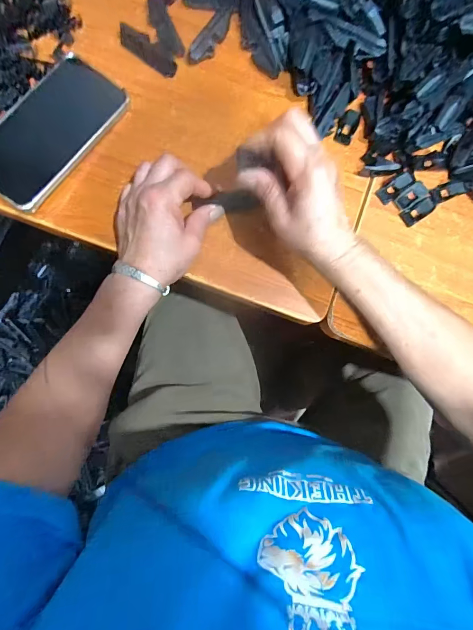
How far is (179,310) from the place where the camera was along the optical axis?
485mm

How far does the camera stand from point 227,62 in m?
0.395

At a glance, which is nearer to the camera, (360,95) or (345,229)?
(345,229)

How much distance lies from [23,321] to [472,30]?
80.0 centimetres

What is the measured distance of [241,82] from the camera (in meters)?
0.397

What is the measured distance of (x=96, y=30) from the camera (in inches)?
15.55

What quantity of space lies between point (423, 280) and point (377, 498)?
244 mm

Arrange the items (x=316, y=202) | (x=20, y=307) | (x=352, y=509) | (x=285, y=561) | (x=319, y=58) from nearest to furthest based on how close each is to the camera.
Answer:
1. (x=285, y=561)
2. (x=352, y=509)
3. (x=316, y=202)
4. (x=319, y=58)
5. (x=20, y=307)

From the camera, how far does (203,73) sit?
39.4 centimetres

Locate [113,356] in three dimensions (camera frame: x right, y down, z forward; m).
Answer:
(-0.107, 0.036, 0.301)

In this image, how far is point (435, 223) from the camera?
392 mm

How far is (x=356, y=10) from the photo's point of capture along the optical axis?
373 millimetres

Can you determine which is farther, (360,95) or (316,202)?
(360,95)

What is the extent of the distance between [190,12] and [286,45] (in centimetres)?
11.9

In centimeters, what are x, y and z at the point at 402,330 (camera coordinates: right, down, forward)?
(13.8, 1.3, 28.8)

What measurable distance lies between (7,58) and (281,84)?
0.292 metres

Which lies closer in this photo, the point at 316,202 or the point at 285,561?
the point at 285,561

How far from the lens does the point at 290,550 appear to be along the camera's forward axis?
7.99 inches

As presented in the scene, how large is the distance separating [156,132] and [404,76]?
0.269 m

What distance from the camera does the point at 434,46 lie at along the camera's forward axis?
0.386 metres

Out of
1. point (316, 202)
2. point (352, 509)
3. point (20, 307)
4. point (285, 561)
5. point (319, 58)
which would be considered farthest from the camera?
point (20, 307)

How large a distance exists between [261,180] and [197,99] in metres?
0.174

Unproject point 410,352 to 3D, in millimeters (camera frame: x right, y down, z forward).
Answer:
(145, 31, 289)
